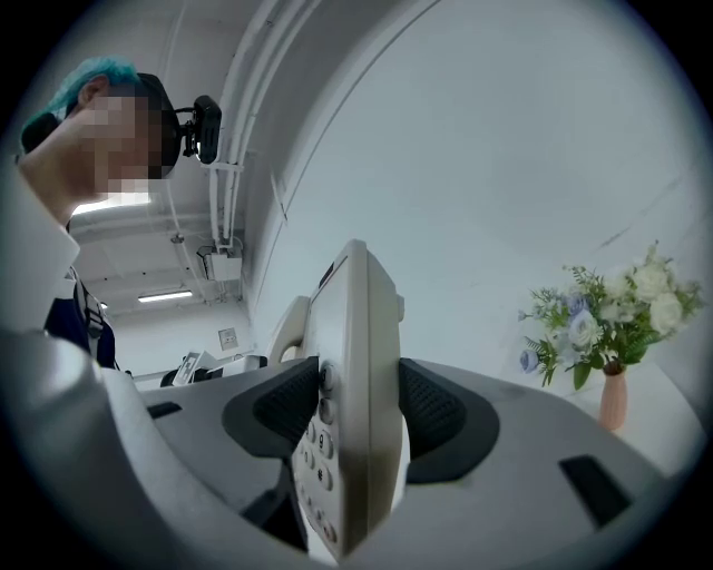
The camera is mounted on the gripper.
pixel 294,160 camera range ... 118.6 cm
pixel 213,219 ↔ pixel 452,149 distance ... 246.6 cm
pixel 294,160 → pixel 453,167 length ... 131.0 cm
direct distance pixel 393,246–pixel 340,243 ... 30.9 cm
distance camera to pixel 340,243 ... 78.8 cm
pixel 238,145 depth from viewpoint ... 108.3 cm
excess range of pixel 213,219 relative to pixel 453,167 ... 130.9 cm
